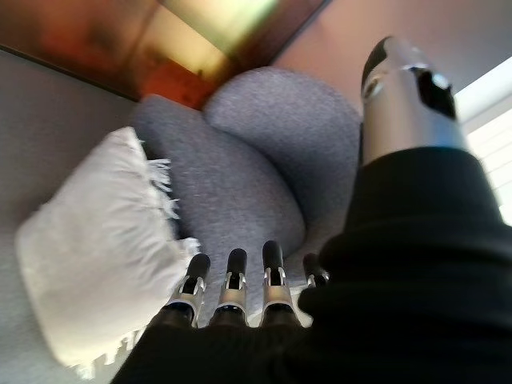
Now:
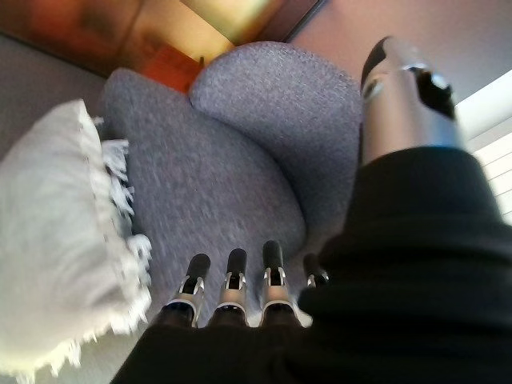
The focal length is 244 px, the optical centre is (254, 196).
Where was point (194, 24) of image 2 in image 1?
[194, 41]
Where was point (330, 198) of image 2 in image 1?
[324, 196]
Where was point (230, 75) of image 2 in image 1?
[240, 96]
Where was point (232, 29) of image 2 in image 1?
[228, 44]
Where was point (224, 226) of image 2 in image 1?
[248, 226]
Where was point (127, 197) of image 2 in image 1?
[173, 205]
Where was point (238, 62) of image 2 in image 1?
[247, 85]
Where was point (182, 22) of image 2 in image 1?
[184, 40]
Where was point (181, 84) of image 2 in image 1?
[180, 94]
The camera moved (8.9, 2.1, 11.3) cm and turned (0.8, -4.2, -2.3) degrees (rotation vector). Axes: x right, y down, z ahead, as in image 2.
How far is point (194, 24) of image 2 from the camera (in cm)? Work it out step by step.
Same point in image 1: (194, 41)
Lens distortion: small
Corrected for the turn = (194, 41) rotated by (-0.8, 4.2, 2.3) degrees = (219, 46)
Disparity in x = 219 − 194 = 25 px
Pixels from centre = 219 − 254 = -35 px
Depth = (focal length × move right − pixels from centre × move ahead) ÷ disparity = (244 × 8.9 − (-35) × 11.3) ÷ 25 = (2171.6 − (-395.5)) ÷ 25 = 2567.1 ÷ 25 = 102.7 cm
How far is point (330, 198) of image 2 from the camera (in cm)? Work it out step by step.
Same point in image 1: (324, 196)
Lens distortion: small
Corrected for the turn = (324, 196) rotated by (-0.8, 4.2, 2.3) degrees = (344, 203)
Disparity in x = 344 − 330 = 14 px
Pixels from centre = 344 − 254 = 90 px
Depth = (focal length × move right − pixels from centre × move ahead) ÷ disparity = (244 × 8.9 − 90 × 11.3) ÷ 14 = (2171.6 − 1017) ÷ 14 = 1154.6 ÷ 14 = 82.5 cm
